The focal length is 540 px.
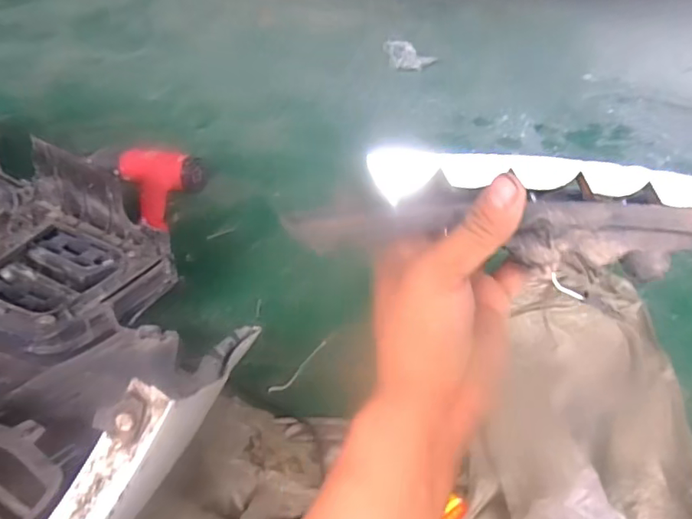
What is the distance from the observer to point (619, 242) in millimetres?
272

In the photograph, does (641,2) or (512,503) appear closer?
(512,503)

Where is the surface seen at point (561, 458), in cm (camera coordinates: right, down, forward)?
(27.8, 25.6, 67.8)

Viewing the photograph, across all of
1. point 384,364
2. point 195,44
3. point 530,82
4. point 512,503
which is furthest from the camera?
point 195,44

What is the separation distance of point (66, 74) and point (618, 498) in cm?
148.1

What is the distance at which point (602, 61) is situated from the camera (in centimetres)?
151.4

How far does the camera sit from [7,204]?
0.972 m

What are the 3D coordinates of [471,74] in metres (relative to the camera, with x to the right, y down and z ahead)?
(0.335, -0.493, 1.420)

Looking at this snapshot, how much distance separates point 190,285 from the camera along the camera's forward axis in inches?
38.01

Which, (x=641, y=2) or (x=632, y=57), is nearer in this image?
(x=632, y=57)

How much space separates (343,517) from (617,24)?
6.425ft

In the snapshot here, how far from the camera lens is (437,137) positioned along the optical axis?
48.09 inches

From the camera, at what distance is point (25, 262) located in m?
0.896

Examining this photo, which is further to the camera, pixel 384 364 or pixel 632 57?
pixel 632 57

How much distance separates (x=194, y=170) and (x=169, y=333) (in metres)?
0.476

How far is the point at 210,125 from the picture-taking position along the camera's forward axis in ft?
3.955

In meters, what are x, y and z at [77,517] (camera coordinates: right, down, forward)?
(-0.155, 0.150, 0.327)

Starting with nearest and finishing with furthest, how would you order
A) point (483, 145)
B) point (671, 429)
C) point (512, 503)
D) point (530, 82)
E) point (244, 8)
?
point (512, 503)
point (671, 429)
point (483, 145)
point (530, 82)
point (244, 8)

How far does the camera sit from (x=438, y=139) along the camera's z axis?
1.215 metres

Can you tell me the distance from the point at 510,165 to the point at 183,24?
1577mm

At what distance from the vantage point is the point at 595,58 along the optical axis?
1515 millimetres

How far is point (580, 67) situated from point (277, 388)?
1.243 meters

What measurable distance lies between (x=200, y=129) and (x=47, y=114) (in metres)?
0.362
